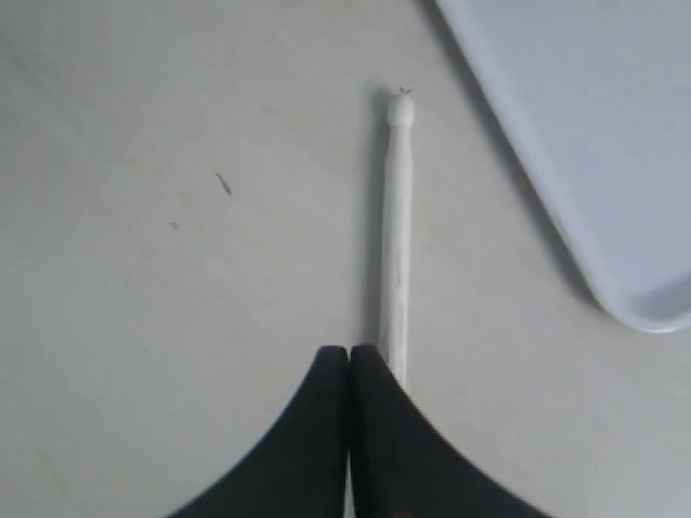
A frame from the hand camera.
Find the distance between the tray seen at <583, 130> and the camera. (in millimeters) approximately 294mm
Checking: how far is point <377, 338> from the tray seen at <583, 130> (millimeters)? approximately 160mm
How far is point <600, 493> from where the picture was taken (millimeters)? approximately 266mm
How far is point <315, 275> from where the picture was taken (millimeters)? approximately 280mm
